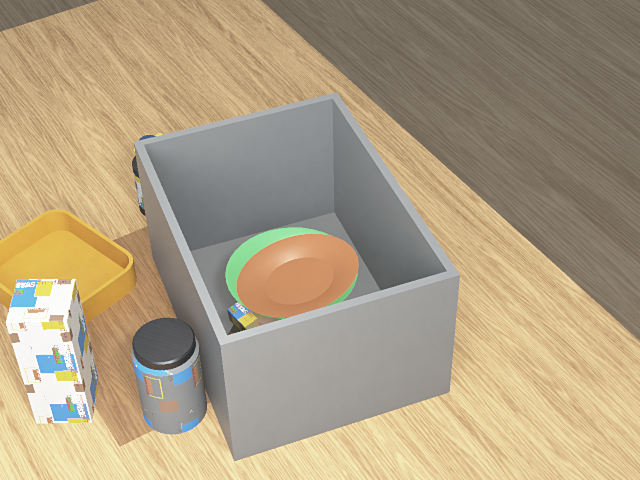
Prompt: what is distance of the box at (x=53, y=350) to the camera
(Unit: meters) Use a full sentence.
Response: Relative to the camera, the box at (x=53, y=350) sits at a depth of 1.41 meters.

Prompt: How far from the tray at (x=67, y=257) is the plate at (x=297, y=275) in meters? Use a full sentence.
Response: The 3D distance between the plate at (x=297, y=275) and the tray at (x=67, y=257) comes to 0.39 meters.

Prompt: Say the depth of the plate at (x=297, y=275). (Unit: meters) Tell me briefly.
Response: The plate at (x=297, y=275) is at a depth of 1.56 meters.

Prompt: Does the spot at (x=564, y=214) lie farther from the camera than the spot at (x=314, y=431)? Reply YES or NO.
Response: YES

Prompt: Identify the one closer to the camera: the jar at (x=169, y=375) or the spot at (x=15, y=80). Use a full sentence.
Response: The nearer to the camera, of the jar at (x=169, y=375) and the spot at (x=15, y=80), is the jar at (x=169, y=375).

